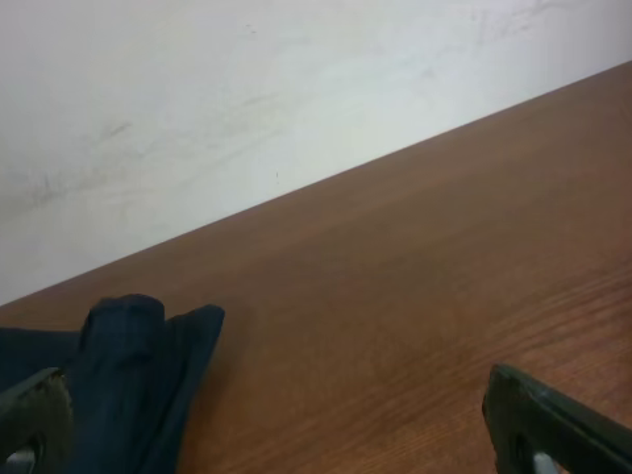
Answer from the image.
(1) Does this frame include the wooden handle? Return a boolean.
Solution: false
